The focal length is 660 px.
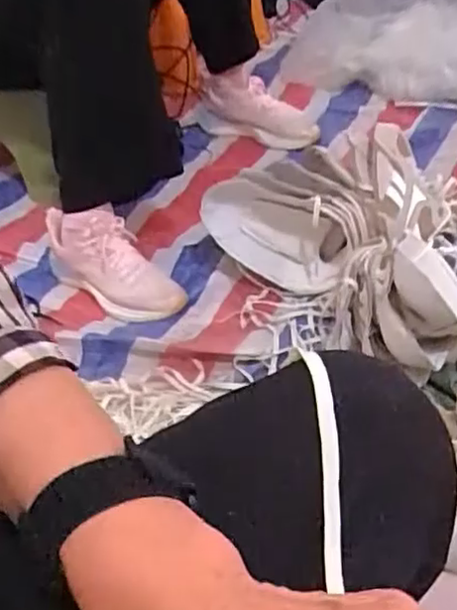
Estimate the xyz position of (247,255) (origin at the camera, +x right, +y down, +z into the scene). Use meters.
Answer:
(0.032, -0.080, 1.121)

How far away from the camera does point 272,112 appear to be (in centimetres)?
149.2

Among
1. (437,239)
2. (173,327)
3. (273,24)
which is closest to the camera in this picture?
(437,239)

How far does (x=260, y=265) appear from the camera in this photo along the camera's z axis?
3.669 feet

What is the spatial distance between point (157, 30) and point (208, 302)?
78.3cm

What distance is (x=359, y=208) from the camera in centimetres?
103.1

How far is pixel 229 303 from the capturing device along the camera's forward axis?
1.084 meters

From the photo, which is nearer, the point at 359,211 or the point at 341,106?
the point at 359,211

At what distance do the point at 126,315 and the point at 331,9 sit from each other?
3.581ft

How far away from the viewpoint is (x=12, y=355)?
26.8 centimetres

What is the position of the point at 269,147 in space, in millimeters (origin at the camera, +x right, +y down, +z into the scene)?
(94, -350, 1541)

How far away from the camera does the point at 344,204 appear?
40.66 inches

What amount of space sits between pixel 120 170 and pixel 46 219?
0.635 feet

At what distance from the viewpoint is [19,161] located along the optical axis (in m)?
1.454

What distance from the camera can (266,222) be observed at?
1069 mm

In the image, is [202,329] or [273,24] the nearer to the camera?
[202,329]

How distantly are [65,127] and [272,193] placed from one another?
0.503 metres

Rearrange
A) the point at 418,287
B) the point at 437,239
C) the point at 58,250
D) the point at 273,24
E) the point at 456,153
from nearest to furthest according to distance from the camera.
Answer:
the point at 418,287 → the point at 437,239 → the point at 58,250 → the point at 456,153 → the point at 273,24

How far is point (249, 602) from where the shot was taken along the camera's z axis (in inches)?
7.72

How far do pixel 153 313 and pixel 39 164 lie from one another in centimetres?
51.2

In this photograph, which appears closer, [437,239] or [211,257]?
[437,239]

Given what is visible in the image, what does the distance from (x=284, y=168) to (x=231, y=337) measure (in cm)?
31.2

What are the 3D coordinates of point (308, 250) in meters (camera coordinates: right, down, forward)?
(0.131, -0.087, 1.088)
